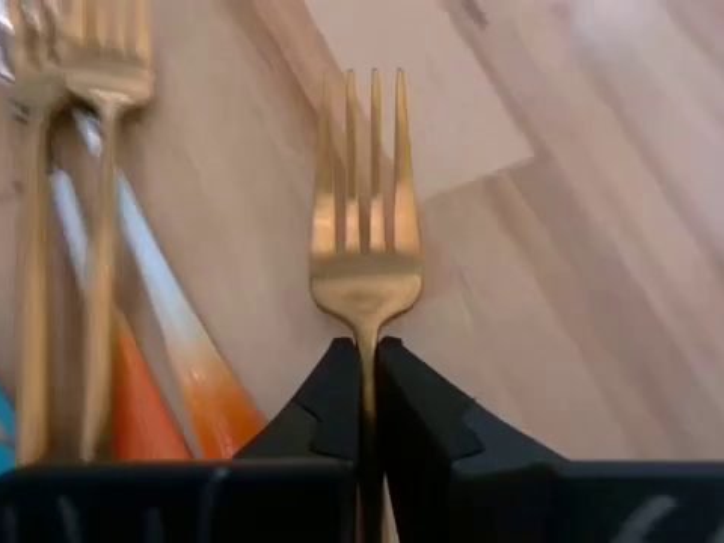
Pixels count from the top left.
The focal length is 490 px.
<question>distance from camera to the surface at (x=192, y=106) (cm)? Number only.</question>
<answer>14.6</answer>
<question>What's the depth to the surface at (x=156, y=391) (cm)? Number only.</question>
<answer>11.6</answer>
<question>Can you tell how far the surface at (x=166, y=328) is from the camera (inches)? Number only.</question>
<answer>4.8</answer>
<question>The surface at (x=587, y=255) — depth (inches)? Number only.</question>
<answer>5.5</answer>
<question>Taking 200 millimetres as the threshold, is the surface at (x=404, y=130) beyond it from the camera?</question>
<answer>no</answer>
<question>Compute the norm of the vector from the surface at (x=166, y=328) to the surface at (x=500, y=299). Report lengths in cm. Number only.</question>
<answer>8.7</answer>
